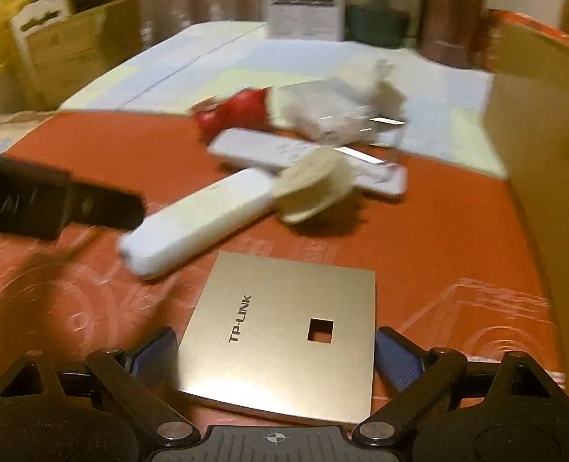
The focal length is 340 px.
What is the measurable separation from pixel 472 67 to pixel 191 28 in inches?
21.65

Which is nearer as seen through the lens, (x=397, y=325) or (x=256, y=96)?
(x=397, y=325)

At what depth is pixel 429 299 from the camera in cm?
17.6

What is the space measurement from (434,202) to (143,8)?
1.794m

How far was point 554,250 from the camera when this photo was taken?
170 millimetres

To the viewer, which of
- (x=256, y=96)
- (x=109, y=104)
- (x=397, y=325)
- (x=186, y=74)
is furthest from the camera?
(x=186, y=74)

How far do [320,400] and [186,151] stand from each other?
235mm

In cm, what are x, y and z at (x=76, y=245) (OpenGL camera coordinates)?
(-14.1, -0.8, -20.4)

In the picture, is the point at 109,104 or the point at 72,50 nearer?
the point at 109,104

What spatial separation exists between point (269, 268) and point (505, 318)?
0.449 ft

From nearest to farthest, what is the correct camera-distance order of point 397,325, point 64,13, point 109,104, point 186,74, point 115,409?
1. point 115,409
2. point 397,325
3. point 109,104
4. point 186,74
5. point 64,13

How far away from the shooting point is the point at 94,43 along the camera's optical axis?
864 millimetres

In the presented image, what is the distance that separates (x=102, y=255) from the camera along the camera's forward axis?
7.81 inches

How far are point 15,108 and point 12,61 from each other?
0.259 m

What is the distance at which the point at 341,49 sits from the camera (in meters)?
0.495

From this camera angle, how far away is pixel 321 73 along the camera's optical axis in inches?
16.13

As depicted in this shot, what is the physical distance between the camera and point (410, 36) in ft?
1.750

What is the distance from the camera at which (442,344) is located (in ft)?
0.508

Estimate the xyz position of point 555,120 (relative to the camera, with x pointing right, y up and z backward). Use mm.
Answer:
(181, 77, -169)

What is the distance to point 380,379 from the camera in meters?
0.127

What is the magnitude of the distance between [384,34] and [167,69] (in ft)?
1.153

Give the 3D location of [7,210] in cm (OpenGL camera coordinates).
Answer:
(-7.8, 0.7, -7.4)

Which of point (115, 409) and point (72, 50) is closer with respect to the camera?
point (115, 409)
